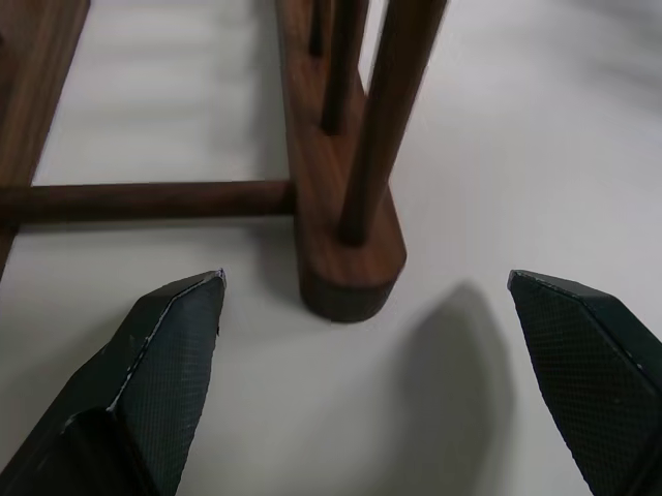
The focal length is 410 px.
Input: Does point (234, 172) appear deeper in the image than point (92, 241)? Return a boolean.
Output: true
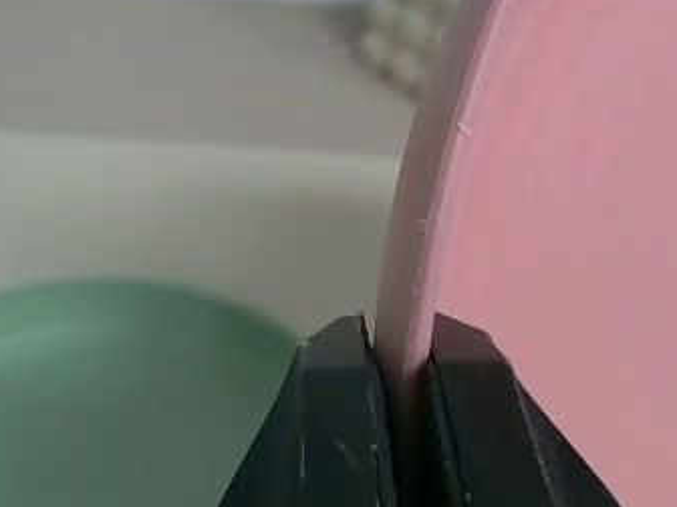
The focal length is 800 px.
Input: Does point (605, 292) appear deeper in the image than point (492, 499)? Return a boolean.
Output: true
